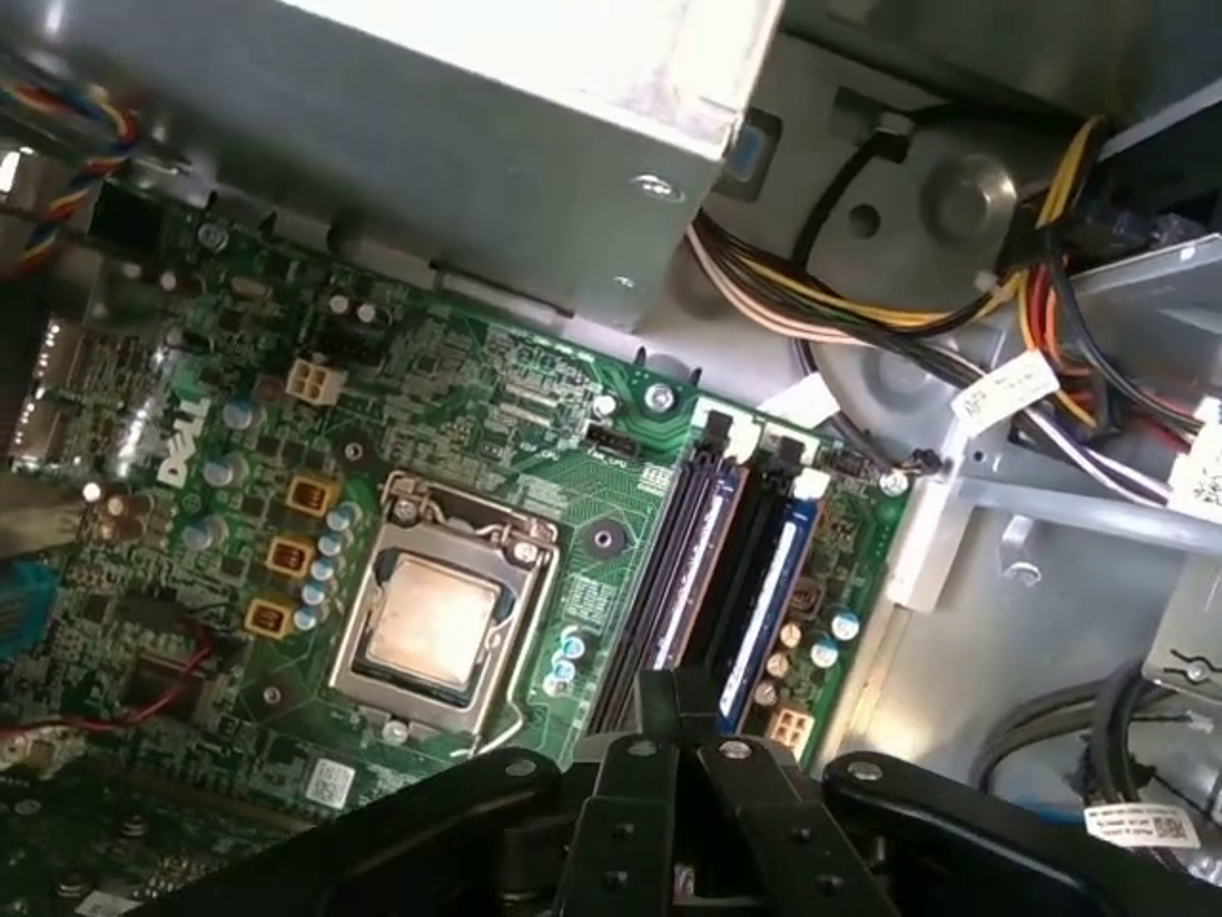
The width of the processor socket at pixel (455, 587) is 0.050 m.
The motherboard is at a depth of 0.212 m.
